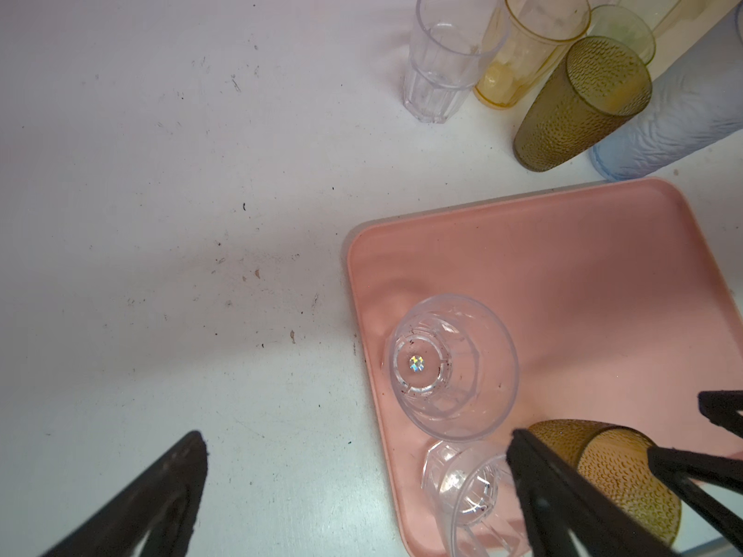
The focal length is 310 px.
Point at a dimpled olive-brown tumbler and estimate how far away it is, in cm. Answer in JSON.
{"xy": [594, 93], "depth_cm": 27.6}
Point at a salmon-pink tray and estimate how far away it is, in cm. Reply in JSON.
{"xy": [591, 268], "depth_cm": 31.8}
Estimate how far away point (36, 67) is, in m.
0.32
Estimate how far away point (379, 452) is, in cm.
26.0
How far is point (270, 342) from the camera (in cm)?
27.3
